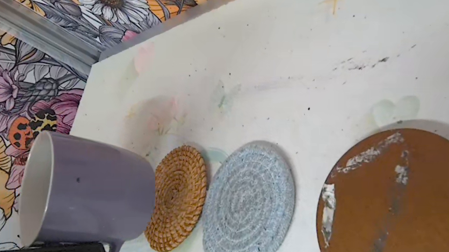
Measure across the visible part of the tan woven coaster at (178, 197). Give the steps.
Physical size ≈ 10.7 cm
Edge pixels: (169, 251), (187, 145)
Apparent size = √((187 - 169)² + (251 - 145)²) = 108 px
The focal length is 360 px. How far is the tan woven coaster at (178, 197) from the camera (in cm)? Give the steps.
Distance = focal length × physical size / apparent size = 360 × 10.7 / 108 = 35.7 cm
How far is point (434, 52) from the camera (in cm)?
25.7
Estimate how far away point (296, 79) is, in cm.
33.5
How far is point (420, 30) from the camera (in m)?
0.270
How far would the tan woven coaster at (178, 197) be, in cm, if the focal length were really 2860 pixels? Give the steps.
Distance = focal length × physical size / apparent size = 2860 × 10.7 / 108 = 283.4 cm
